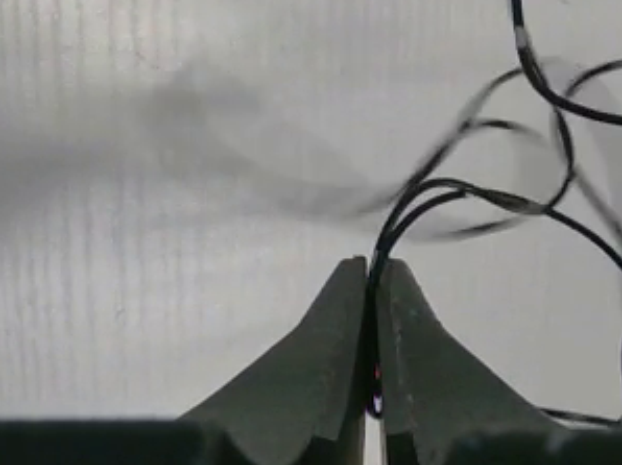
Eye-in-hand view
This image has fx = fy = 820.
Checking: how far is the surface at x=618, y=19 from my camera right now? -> about 226 mm
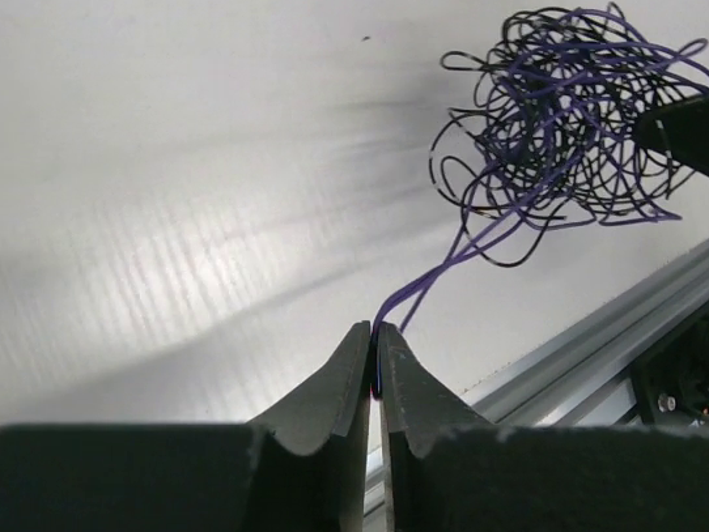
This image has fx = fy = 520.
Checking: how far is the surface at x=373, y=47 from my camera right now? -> about 263 mm
